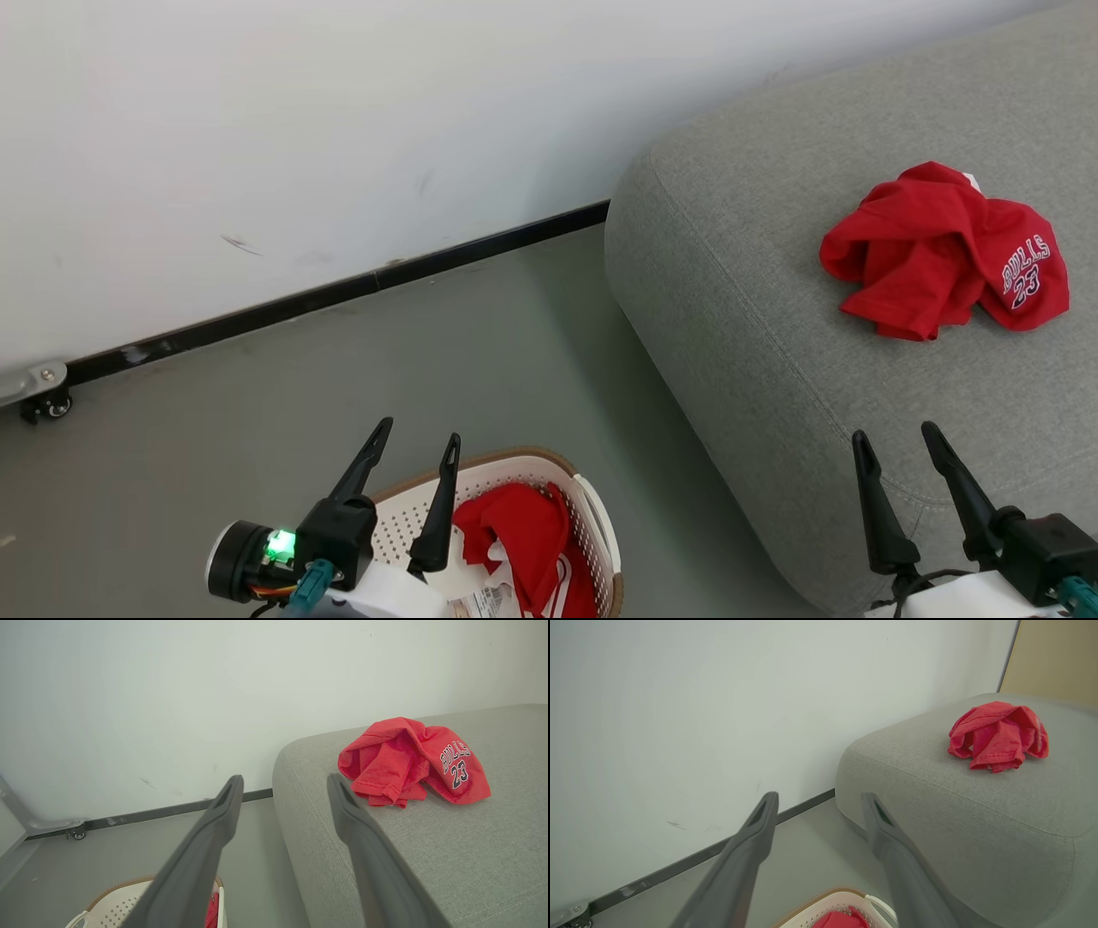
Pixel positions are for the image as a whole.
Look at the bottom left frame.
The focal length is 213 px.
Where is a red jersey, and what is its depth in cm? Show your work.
Position in the image: (411, 761)
Edges: (410, 719), (415, 799)
Span in pixels = √((415 - 410)² + (799 - 719)²) = 80 px
Real span ≈ 11.4 cm
Distance = focal length × real span / span in pixels = 213 × 11.4 / 80 = 30.4 cm
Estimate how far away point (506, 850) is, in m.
0.245
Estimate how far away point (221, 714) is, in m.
0.742
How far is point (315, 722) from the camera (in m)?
0.811
